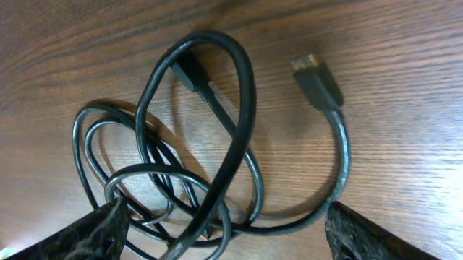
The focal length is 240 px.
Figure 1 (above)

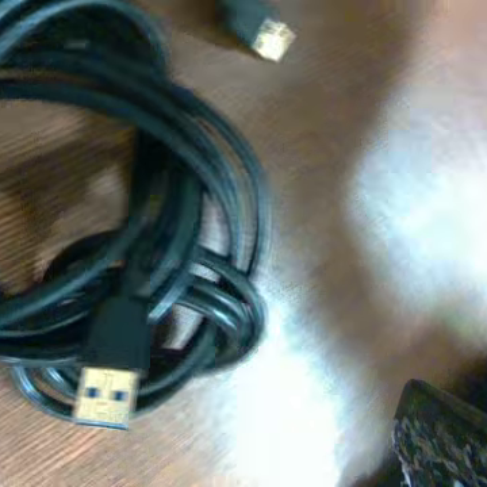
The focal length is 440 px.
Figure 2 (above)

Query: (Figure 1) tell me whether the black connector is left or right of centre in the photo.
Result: Right
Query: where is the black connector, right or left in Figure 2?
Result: Left
